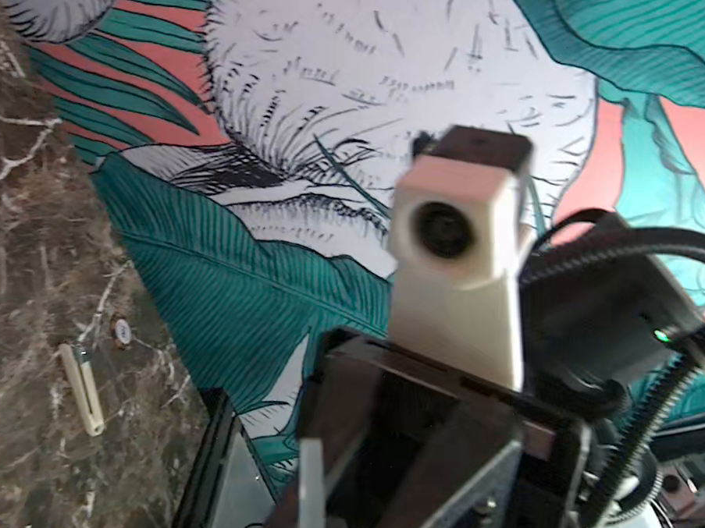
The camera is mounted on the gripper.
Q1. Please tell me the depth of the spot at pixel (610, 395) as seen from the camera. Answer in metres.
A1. 0.241 m

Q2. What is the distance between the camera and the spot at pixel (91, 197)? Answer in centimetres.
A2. 59.8 cm

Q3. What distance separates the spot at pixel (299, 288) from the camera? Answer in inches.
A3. 29.0 in

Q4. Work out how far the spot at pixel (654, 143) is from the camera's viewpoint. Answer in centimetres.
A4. 66.7 cm

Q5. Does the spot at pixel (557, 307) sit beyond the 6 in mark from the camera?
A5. Yes

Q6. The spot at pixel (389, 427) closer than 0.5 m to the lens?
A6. Yes

